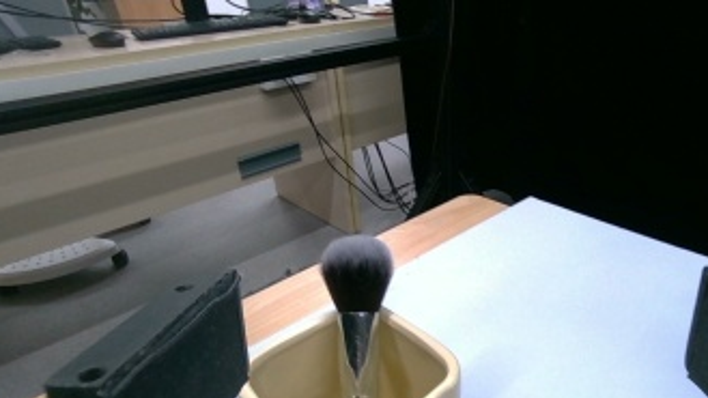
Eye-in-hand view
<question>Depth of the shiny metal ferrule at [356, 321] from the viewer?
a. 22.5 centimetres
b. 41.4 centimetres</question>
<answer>a. 22.5 centimetres</answer>
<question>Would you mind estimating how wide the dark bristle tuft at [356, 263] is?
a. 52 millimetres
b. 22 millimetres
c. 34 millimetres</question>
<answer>c. 34 millimetres</answer>
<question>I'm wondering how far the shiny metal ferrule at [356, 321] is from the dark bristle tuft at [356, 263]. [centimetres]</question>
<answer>2.8 centimetres.</answer>
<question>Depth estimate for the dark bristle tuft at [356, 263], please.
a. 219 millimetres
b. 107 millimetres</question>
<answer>a. 219 millimetres</answer>
